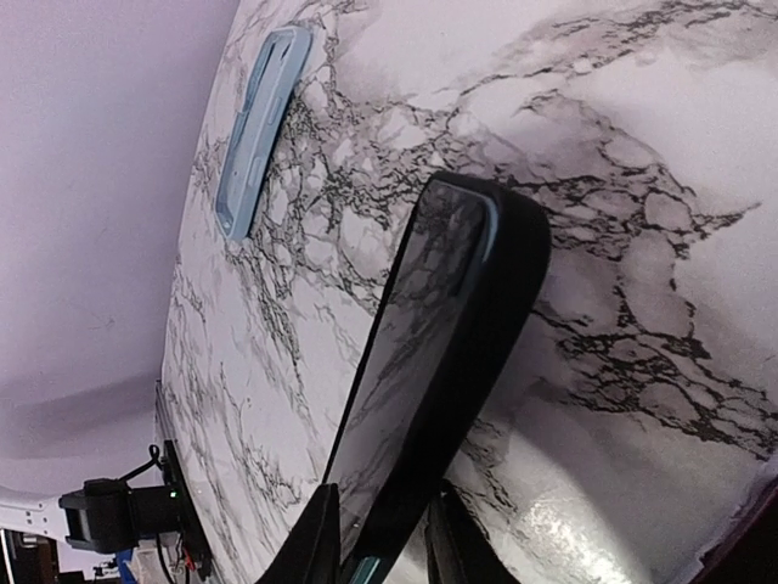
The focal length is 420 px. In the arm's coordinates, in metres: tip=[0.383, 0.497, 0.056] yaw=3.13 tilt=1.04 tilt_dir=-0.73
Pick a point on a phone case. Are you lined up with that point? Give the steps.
Phone case: pixel (259, 128)
Spot straight below the gripper: (383, 501)
Error right in the picture ≈ -0.169 m
Error up in the picture ≈ 0.191 m
Picture right, in the arm's axes = (cos(yaw), sin(yaw)) = (cos(3.13), sin(3.13)) = (-1.000, 0.012)
Picture up, in the arm's axes = (-sin(yaw), cos(yaw)) = (-0.012, -1.000)
Move = error right · picture right + error up · picture up = -0.169 · (-1.000, 0.012) + 0.191 · (-0.012, -1.000) = (0.167, -0.193) m
New position = tip + move = (0.383, 0.497) + (0.167, -0.193) = (0.550, 0.304) m
Distance to move = √(0.167² + (-0.193)²) = 0.255 m
Lined up (within 0.02 m)? 0.255 ≥ 0.02, so no
